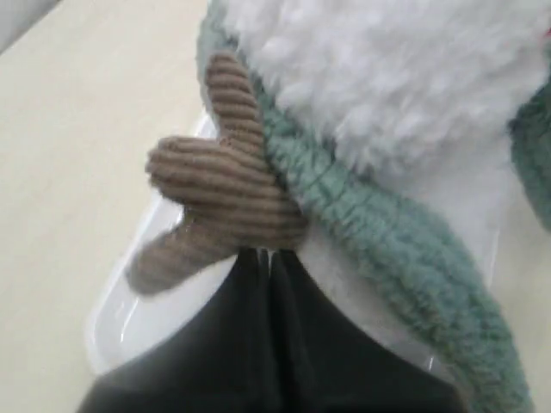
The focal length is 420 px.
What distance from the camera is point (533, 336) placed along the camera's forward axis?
21.2 centimetres

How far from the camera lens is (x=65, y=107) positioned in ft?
1.052

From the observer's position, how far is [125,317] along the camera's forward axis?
9.47 inches

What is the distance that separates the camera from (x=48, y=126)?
31.3 centimetres

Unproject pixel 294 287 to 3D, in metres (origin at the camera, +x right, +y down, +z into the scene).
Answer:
(0.005, 0.022, 0.094)

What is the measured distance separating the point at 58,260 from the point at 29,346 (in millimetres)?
50

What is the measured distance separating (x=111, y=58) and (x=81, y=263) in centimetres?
17.0

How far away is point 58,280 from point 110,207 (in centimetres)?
5.2

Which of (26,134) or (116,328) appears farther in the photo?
(26,134)

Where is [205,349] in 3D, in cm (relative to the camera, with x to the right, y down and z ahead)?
(-1.1, 2.5, 6.6)

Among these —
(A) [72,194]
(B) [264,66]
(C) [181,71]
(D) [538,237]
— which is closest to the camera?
(B) [264,66]

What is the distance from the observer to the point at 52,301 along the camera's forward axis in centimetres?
25.0

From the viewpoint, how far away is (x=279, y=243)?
118mm

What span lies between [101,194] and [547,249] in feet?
0.876

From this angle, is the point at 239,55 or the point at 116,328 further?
the point at 116,328

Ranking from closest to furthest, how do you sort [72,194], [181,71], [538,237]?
[538,237], [72,194], [181,71]

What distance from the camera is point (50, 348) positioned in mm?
237

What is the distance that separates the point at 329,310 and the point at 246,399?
0.125 ft

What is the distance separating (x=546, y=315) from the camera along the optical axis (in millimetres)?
216

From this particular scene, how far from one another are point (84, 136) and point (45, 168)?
3.4 centimetres

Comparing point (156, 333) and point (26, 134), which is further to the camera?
point (26, 134)

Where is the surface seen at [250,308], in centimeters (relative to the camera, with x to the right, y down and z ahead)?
(-0.5, 2.4, 8.3)

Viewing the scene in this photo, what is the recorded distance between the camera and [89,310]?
0.803 feet
